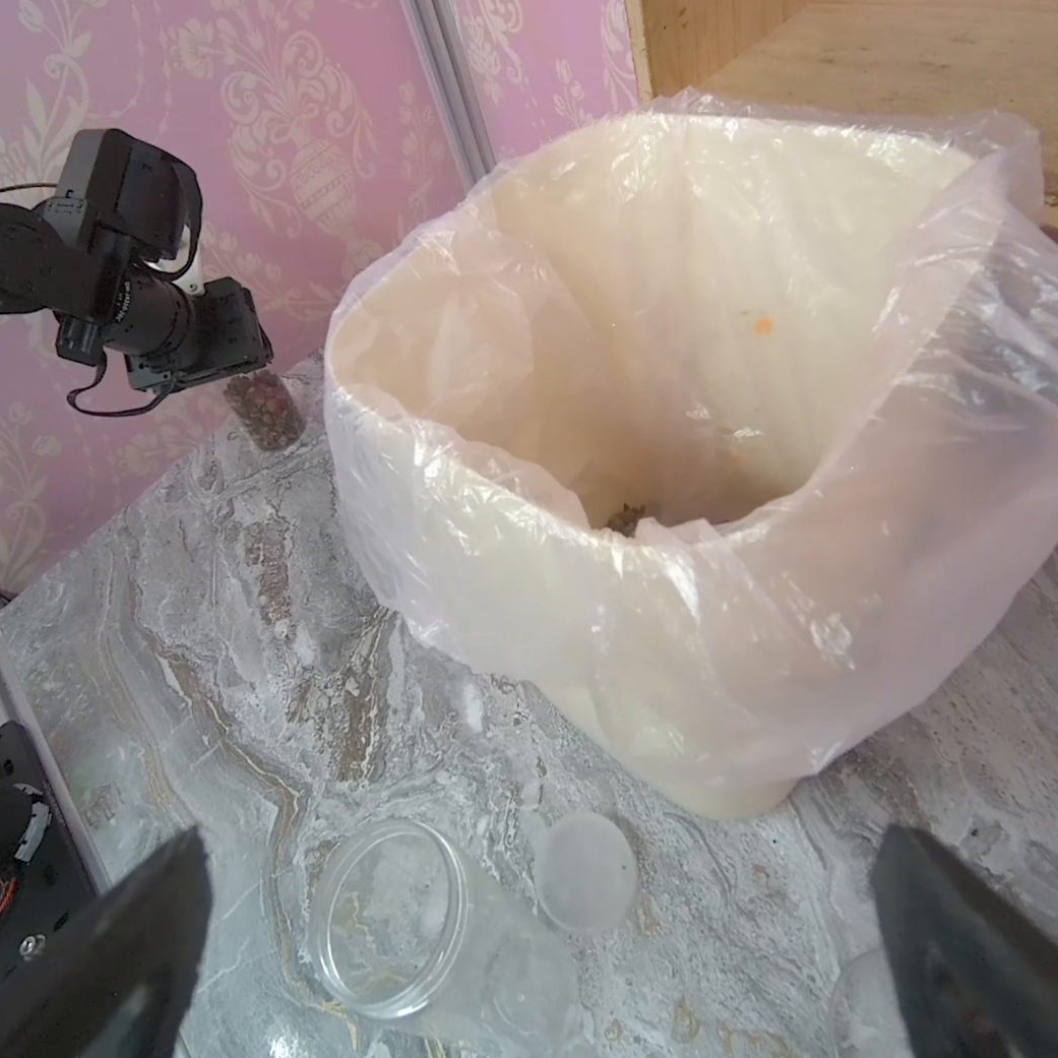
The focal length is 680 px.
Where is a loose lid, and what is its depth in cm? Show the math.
Location: (582, 870)
Endpoints: (538, 892), (635, 856)
Apparent size = √((635 − 538)² + (892 − 856)²) = 103 px
Real size ≈ 5.7 cm
Distance from the camera = focal length × real size ÷ apparent size = 680 × 5.7 ÷ 103 = 37.6 cm
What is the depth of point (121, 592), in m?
0.618
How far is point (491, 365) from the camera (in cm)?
28.7
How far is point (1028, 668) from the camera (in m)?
0.382
